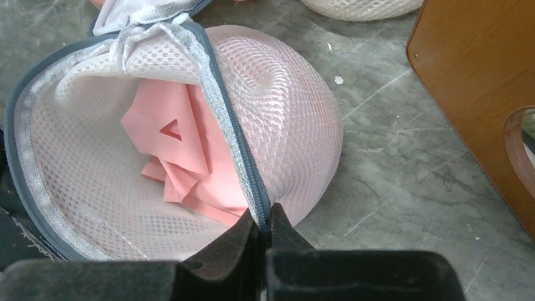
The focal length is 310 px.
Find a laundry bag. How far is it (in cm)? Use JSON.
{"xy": [103, 185], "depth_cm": 20.9}
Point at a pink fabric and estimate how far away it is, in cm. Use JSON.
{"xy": [169, 122], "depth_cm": 22.4}
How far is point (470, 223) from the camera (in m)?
0.230
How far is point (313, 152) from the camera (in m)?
0.168
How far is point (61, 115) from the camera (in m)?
0.189
